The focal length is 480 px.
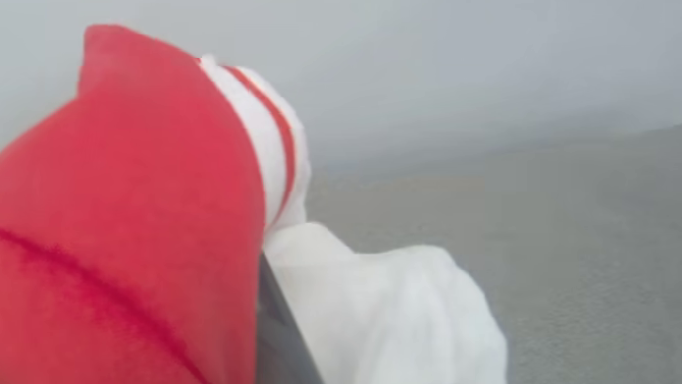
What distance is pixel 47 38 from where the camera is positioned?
35.7 centimetres

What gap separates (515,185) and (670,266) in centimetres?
13.6

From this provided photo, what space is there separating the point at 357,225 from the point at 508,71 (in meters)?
0.306

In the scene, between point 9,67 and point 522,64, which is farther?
point 522,64

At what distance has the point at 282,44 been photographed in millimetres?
459

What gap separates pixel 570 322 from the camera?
387 mm

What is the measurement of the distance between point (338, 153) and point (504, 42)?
213 millimetres

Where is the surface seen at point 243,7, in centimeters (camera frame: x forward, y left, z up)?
(41.6, 8.3, 16.0)

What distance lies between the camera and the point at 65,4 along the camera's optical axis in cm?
34.6

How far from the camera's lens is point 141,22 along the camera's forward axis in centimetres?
38.3

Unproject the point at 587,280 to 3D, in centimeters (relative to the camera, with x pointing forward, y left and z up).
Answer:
(42.2, -18.9, -7.0)

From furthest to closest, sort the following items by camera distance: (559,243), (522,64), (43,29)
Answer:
(522,64) → (559,243) → (43,29)

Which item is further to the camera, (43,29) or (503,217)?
(503,217)

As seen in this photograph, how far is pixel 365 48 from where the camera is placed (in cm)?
50.3

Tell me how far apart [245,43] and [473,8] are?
0.235m

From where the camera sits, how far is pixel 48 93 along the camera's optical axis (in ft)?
1.270

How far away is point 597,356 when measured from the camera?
0.370 m
